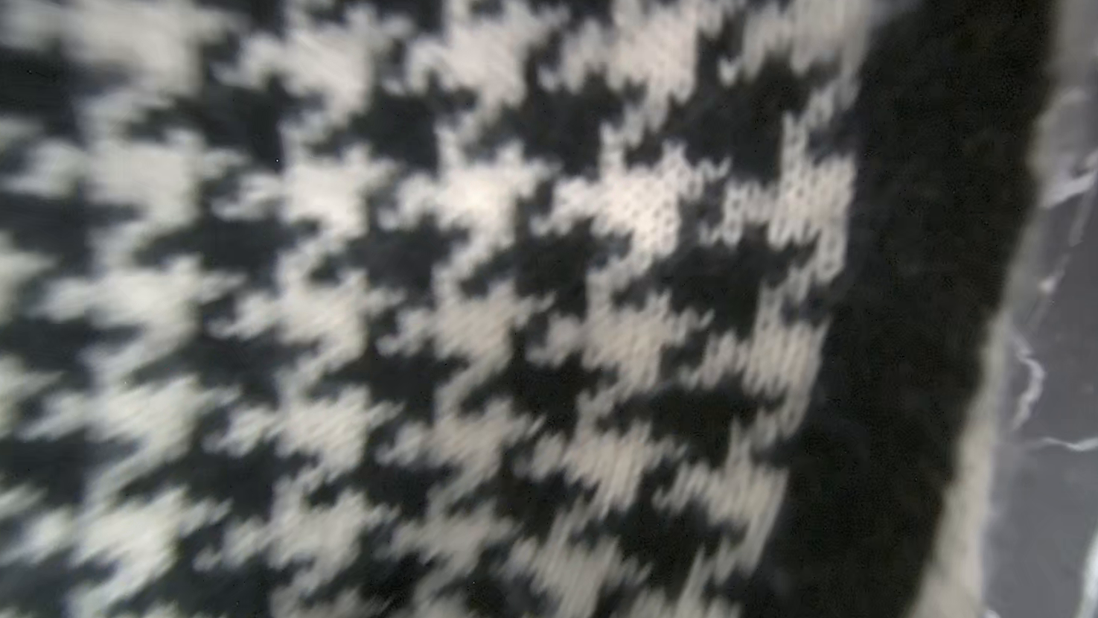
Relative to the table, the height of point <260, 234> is 1.7 cm.
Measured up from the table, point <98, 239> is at 2.0 cm.
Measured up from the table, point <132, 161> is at 2.0 cm.
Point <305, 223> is 1.6 cm above the table.
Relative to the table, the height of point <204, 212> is 1.8 cm.
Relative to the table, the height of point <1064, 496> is 0.0 cm.
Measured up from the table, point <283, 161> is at 1.7 cm.
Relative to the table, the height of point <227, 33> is 2.0 cm.
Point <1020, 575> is 0.0 cm above the table.
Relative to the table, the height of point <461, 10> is 1.5 cm.
